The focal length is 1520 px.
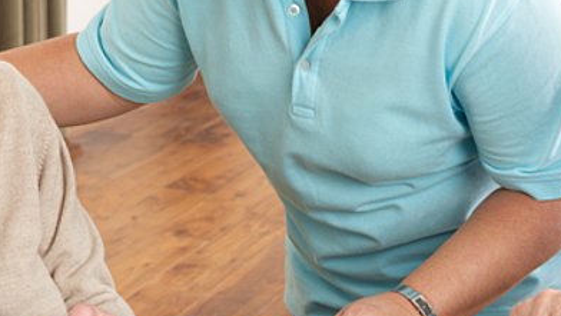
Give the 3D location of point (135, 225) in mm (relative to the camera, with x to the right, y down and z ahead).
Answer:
(-404, 186, 4253)

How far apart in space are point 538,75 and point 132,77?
0.57 m

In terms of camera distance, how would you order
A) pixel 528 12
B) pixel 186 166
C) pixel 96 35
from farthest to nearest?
pixel 186 166, pixel 96 35, pixel 528 12

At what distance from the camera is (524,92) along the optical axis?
170 cm

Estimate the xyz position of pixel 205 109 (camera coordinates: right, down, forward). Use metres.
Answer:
(-0.28, -0.18, 5.69)

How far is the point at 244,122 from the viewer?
1.88 metres

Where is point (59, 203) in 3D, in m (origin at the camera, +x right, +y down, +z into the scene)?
(-0.26, 0.05, 1.79)

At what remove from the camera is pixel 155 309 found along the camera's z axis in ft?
12.0

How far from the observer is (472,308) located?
1754 millimetres

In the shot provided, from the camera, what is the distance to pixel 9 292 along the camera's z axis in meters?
1.69

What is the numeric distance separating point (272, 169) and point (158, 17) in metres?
0.25

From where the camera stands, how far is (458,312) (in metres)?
1.73

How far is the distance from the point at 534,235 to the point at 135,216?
104 inches

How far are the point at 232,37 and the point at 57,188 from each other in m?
0.27

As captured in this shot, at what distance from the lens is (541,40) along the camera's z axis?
1.70 m

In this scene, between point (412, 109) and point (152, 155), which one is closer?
point (412, 109)

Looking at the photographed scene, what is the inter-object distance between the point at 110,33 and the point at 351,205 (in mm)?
409

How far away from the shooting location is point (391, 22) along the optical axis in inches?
67.6

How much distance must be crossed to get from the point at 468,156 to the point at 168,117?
3.78 meters

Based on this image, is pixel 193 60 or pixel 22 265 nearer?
pixel 22 265

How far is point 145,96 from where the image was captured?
203cm

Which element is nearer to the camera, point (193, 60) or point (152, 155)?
point (193, 60)

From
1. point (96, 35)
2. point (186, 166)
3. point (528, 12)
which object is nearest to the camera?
point (528, 12)
